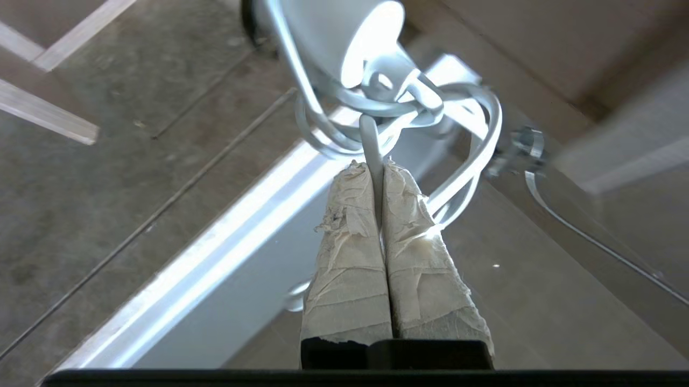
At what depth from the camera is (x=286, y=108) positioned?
0.446 meters

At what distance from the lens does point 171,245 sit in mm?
409

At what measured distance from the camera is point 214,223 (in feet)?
1.348
